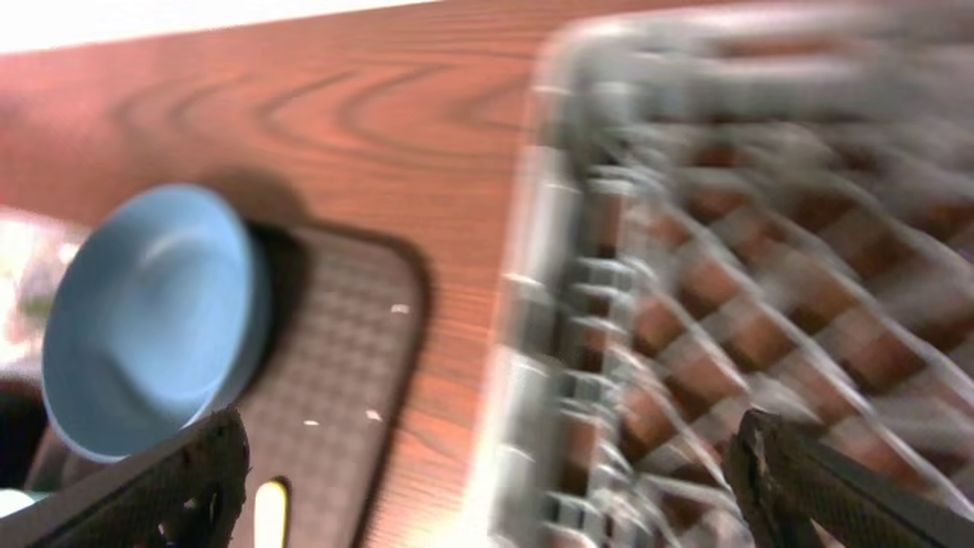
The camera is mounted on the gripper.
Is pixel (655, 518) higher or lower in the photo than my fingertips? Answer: Lower.
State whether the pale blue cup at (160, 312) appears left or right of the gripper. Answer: Left.
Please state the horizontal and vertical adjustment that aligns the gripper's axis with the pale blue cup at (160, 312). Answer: Left by 10.7 in; down by 5.2 in.
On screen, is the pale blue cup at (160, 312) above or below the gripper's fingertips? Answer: Above.
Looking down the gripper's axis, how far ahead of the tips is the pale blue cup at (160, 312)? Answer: 11.3 in.
